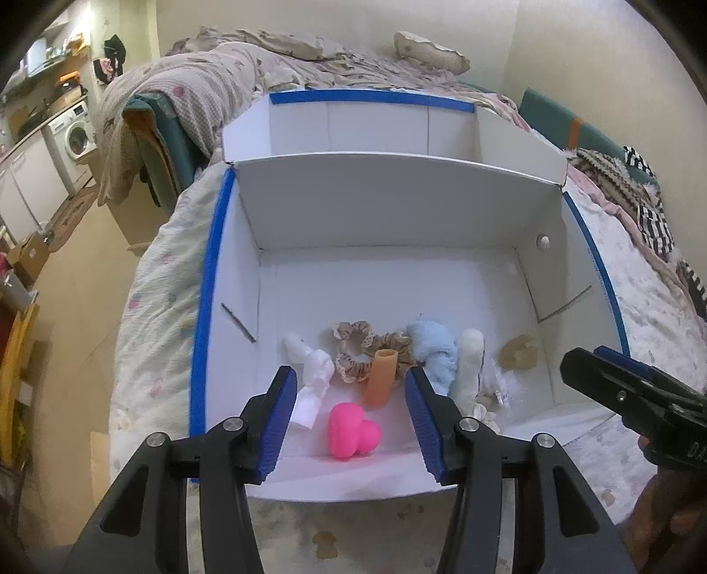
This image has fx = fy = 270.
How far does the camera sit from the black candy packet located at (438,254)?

Not in this picture

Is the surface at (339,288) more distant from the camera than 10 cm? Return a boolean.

True

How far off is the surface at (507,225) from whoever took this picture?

27.4 cm

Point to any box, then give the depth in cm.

(388,208), 24.8 cm

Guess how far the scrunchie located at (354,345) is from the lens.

24.0 cm

